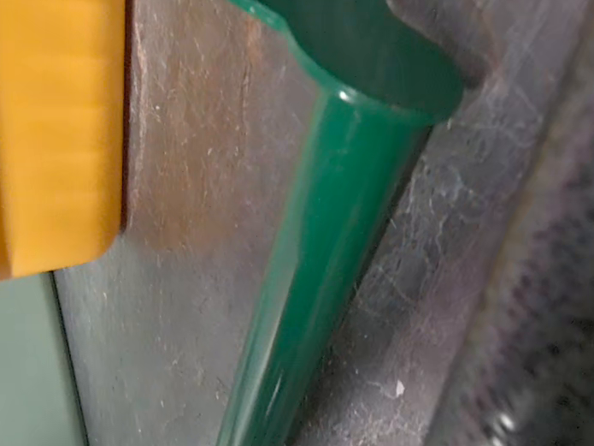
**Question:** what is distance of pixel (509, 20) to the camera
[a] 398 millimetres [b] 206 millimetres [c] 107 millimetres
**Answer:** [c] 107 millimetres

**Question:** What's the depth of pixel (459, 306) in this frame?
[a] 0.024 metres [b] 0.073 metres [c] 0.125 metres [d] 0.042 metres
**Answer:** [c] 0.125 metres

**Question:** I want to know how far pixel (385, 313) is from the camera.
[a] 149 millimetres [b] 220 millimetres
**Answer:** [a] 149 millimetres

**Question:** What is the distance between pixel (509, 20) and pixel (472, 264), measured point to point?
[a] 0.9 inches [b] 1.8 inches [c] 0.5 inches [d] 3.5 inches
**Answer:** [b] 1.8 inches

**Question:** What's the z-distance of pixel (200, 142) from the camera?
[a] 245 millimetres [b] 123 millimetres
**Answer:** [a] 245 millimetres

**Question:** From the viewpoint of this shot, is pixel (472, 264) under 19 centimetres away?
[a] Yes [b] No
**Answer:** [a] Yes

